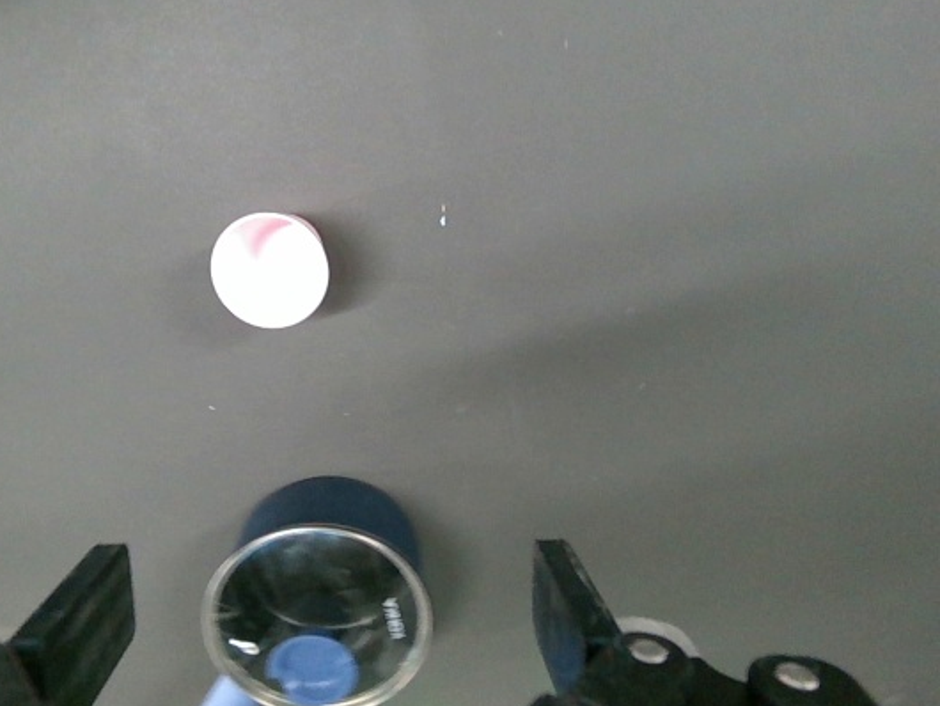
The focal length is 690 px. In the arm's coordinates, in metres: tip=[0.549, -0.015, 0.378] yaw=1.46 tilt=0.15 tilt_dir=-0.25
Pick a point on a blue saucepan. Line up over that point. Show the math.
Blue saucepan: pixel (321, 612)
Spot straight below the gripper: (374, 290)
Gap right in the image ≈ -0.042 m
Gap up in the image ≈ -0.227 m
Image right, in the arm's axes = (cos(yaw), sin(yaw)) = (cos(1.46), sin(1.46)) = (0.111, 0.994)
Image up, in the arm's axes = (-sin(yaw), cos(yaw)) = (-0.994, 0.111)
Move = gap right × image right + gap up × image up = -0.042 × (0.111, 0.994) + (-0.227) × (-0.994, 0.111) = (0.221, -0.067) m
Goal = tip + move = (0.549, -0.015) + (0.221, -0.067) = (0.770, -0.082) m
Distance to move = √(0.221² + (-0.067)²) = 0.231 m
Already lined up (within 0.02 m)? 0.231 ≥ 0.02, so no
